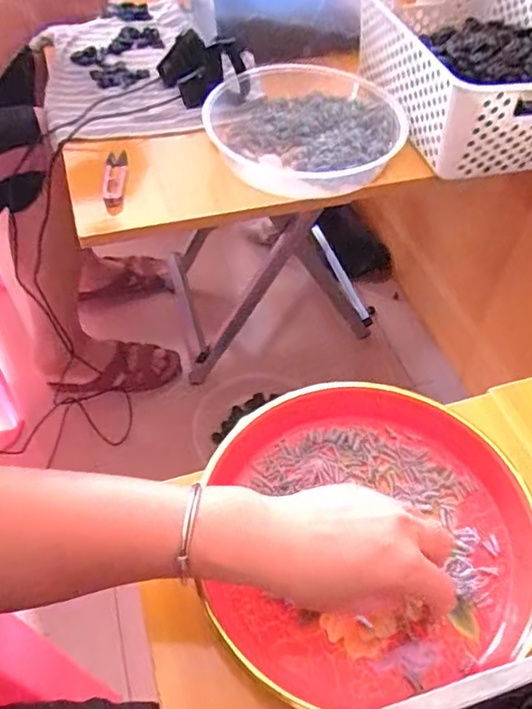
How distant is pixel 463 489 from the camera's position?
41.1 centimetres

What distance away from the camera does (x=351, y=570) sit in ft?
0.95

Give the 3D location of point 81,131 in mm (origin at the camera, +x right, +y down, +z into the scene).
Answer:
(-231, -279, 744)

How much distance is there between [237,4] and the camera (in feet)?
3.18

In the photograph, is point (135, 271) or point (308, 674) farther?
point (135, 271)

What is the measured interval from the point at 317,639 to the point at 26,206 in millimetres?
710

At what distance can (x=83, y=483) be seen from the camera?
317 millimetres

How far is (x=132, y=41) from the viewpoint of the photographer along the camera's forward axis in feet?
3.16

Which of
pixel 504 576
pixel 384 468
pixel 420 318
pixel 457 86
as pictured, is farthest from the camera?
pixel 420 318

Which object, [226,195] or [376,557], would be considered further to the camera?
[226,195]

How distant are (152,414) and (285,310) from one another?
46.2cm

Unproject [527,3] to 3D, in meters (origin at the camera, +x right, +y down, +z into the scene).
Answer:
(0.407, -0.545, 0.911)

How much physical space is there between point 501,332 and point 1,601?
3.457ft

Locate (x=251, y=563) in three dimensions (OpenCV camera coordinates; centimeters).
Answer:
(-0.7, 10.6, 28.9)

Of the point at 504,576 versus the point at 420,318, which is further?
the point at 420,318

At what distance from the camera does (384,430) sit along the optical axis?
1.443 ft

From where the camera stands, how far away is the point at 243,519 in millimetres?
293

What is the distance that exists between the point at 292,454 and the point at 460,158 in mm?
466

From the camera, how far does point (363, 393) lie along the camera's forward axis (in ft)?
1.45

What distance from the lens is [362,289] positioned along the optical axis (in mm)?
1368

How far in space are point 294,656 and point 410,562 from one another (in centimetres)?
10.1

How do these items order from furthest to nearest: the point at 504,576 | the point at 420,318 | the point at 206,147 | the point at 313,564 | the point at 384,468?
1. the point at 420,318
2. the point at 206,147
3. the point at 384,468
4. the point at 504,576
5. the point at 313,564

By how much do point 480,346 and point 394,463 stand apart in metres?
0.84
